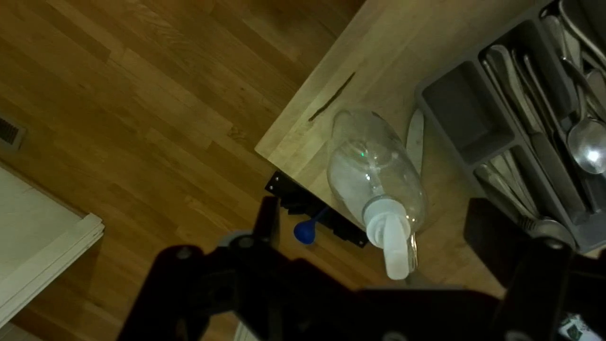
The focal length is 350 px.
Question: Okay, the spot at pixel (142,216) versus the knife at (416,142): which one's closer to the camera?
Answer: The knife at (416,142)

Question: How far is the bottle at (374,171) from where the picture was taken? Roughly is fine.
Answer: Around 27 centimetres

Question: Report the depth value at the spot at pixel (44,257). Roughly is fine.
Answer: Around 136 centimetres

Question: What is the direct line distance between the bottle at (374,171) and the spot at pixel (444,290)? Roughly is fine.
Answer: Around 18 centimetres

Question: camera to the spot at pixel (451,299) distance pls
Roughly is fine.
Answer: Around 9 centimetres

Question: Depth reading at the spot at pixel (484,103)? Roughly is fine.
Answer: Around 41 centimetres

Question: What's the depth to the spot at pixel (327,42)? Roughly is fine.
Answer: Around 126 centimetres

